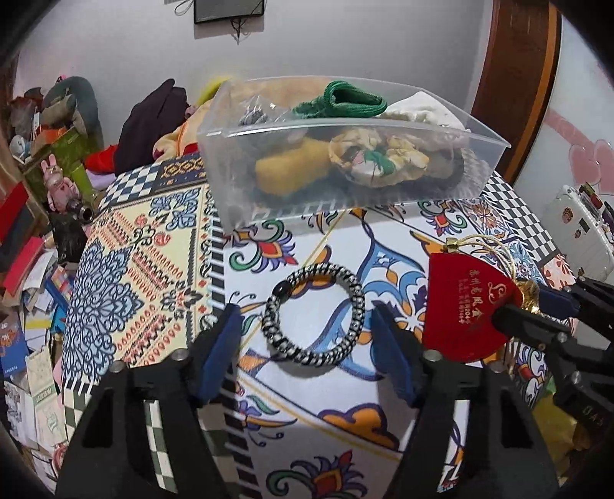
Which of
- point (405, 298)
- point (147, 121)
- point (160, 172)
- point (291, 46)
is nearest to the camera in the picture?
point (405, 298)

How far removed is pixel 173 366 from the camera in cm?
6.6

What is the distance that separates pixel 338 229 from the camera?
16.7 cm

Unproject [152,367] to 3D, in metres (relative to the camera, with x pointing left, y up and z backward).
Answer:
(0.056, -0.043, -0.064)

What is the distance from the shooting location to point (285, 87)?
21.9 cm

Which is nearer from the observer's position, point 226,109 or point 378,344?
point 378,344

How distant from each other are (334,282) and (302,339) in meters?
0.040

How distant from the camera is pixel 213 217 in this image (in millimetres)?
172

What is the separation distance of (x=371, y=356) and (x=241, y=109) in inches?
7.41

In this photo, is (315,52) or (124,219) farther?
(315,52)

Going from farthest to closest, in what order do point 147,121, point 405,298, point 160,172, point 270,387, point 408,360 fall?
1. point 147,121
2. point 160,172
3. point 405,298
4. point 270,387
5. point 408,360

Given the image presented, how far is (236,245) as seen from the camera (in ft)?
0.511

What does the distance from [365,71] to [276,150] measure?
171.4 cm

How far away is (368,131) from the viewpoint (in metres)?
0.123

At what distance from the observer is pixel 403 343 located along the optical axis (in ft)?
0.273

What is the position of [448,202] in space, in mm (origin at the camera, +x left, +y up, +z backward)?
(-134, 43, -193)

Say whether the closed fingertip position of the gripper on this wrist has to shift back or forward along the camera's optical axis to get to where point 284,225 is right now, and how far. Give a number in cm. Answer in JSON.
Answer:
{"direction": "forward", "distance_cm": 3.7}

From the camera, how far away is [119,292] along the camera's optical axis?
0.416 ft

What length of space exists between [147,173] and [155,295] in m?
0.170

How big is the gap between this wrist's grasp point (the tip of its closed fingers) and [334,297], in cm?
1.7

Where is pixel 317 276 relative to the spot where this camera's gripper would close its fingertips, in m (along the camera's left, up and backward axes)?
(-0.006, 0.017, -0.011)

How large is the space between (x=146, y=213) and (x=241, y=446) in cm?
19.5

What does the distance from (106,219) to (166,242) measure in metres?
0.099

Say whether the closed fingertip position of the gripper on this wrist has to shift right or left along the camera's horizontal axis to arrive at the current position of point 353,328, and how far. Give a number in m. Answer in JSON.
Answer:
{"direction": "right", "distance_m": 0.024}

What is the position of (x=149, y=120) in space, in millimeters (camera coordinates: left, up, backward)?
(514, 414, -556)

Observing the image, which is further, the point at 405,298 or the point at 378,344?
the point at 405,298

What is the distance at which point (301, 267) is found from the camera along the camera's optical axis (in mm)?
146
